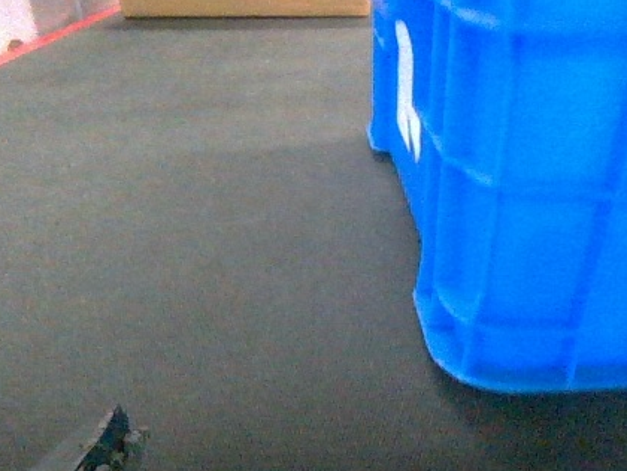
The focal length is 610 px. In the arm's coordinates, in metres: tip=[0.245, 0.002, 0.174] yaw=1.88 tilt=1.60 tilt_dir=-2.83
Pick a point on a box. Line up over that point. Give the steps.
Box: pixel (603, 148)
Where the gripper would land: below the picture
Error right in the picture ≈ 0.071 m
Error up in the picture ≈ 0.098 m
Picture right, in the arm's axes = (cos(yaw), sin(yaw)) = (cos(1.88), sin(1.88)) = (-0.304, 0.953)
Picture up, in the arm's axes = (-sin(yaw), cos(yaw)) = (-0.953, -0.304)
Move = error right · picture right + error up · picture up = 0.071 · (-0.304, 0.953) + 0.098 · (-0.953, -0.304) = (-0.115, 0.038) m
Target = tip + move = (0.245, 0.002) + (-0.115, 0.038) = (0.130, 0.040) m
Length of the move = √((-0.115)² + 0.038²) = 0.121 m
Lined up to begin with (within 0.02 m)? 0.121 ≥ 0.02, so no
